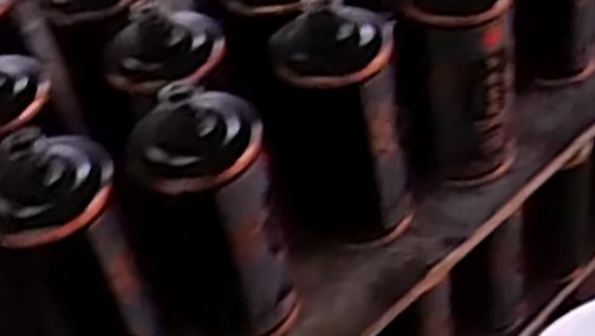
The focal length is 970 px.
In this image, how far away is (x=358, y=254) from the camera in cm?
71.4

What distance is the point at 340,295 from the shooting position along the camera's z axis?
70.3 cm

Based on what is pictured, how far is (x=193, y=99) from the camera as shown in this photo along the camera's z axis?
1.886 ft

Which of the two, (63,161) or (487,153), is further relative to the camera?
(487,153)

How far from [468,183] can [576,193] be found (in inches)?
8.74

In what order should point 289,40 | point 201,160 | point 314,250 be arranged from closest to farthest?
point 201,160, point 289,40, point 314,250

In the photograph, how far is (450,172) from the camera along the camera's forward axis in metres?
0.733

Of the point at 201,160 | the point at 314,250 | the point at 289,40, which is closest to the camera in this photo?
the point at 201,160

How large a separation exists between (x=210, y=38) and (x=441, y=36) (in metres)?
0.159

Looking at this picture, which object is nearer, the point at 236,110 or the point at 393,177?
the point at 236,110

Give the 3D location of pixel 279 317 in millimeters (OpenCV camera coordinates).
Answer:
(-12, 101, 667)

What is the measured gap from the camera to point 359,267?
2.330ft

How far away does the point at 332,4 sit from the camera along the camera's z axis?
2.051 feet

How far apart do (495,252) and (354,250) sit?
0.177 meters

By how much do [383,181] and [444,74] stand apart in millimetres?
92

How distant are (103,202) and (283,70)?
5.77 inches

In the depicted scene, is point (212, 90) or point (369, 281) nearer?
point (212, 90)

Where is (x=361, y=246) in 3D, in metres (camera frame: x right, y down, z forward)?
(0.047, 0.057, 0.715)

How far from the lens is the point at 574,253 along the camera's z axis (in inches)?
38.09

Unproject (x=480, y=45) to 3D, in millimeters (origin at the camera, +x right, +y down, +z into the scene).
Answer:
(126, -84, 660)

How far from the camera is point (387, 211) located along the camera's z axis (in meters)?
0.728

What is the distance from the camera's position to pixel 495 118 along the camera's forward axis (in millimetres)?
706

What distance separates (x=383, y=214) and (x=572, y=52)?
0.223 metres
